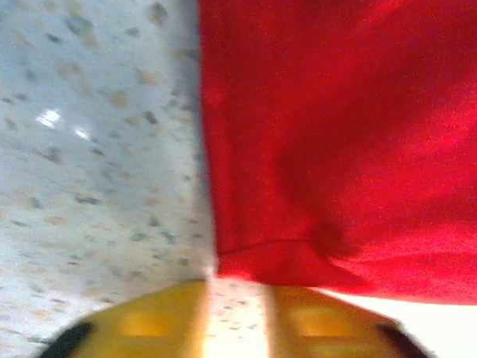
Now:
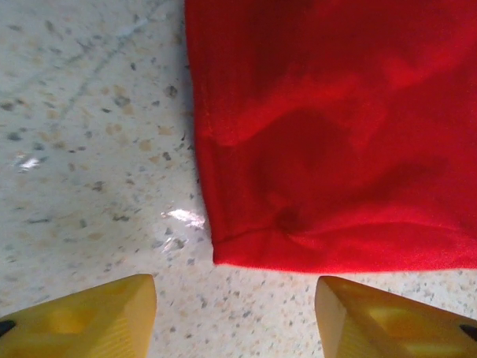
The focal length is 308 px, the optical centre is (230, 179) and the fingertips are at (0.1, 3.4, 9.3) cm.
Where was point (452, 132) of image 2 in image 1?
out of view
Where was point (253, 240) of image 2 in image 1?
[273, 252]
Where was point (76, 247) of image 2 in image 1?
[30, 231]
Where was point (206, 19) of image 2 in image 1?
out of view
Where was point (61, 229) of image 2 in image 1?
[6, 208]
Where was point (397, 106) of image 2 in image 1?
out of view
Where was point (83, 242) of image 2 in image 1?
[39, 226]
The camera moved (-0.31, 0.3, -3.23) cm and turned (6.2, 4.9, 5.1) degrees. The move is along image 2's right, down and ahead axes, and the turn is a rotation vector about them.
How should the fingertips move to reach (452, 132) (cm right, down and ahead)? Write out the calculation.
Match in image 1: out of view, so can't triangulate
Depth: about 11.1 cm
Right of the camera = (x - centre x) * depth / focal length = (452 - 230) * 11.1 / 308 = 8.0 cm
Down from the camera = (y - centre y) * depth / focal length = (132 - 179) * 11.1 / 308 = -1.7 cm
From the fingertips = (right, down, depth) - fingertips = (8.0, -1.7, 11.1) - (0.1, 3.4, 9.3) = (7.9, -5.1, 1.8) cm
Between the fingers? no
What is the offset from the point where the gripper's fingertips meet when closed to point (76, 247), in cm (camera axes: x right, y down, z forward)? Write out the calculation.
Match in image 1: (30, 231)
Lens distortion: small
With the camera's turn undone = (30, 231) rotated by (-6.2, -4.9, -5.1) degrees = (-9, 291)
Parallax in x = -9 - 76 = -85 px
Pixels from centre = -9 - 230 = -239 px
Depth = (focal length * move right - pixels from centre * move ahead) / parallax = (308 * (-0.31) - (-239) * (-3.23)) / (-85) = (-95.48 - 771.97) / (-85) = -867.45 / (-85) = 10.2 cm
Right of the camera = (x - centre x) * depth / focal length = (76 - 230) * 10.2 / 308 = -5.1 cm
Down from the camera = (y - centre y) * depth / focal length = (247 - 179) * 10.2 / 308 = 2.3 cm
From the fingertips = (right, down, depth) - fingertips = (-5.1, 2.3, 10.2) - (0.1, 3.4, 9.3) = (-5.2, -1.1, 0.9) cm
Between the fingers? no
